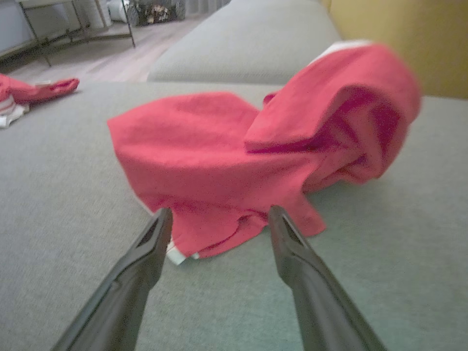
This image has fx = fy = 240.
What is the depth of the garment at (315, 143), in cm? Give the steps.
Real size ≈ 20.0 cm
Opposite edges: (138, 197), (418, 112)
Size in pixels = √((418 − 138)² + (197 − 112)²) = 293 px
Depth = focal length × real size ÷ size in pixels = 240 × 20.0 ÷ 293 = 16.4 cm
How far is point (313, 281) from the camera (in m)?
0.072
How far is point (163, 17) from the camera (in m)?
2.865
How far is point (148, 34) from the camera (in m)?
2.498
